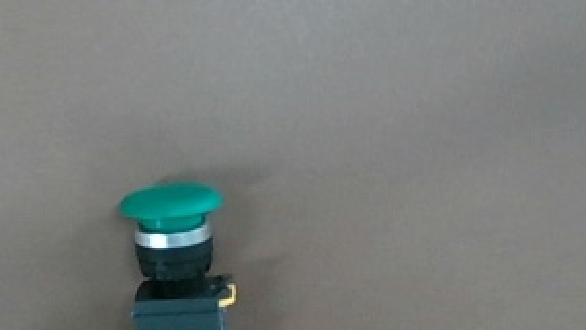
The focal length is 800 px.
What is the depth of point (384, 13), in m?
0.31
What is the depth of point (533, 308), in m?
0.32
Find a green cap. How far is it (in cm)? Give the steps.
Location: (175, 205)
Opposite edges: (119, 208), (218, 208)
Span in pixels = 218 - 119 = 99 px
True span ≈ 3.6 cm
Depth = focal length * true span / span in pixels = 800 * 3.6 / 99 = 29.1 cm
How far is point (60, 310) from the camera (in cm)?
32.4
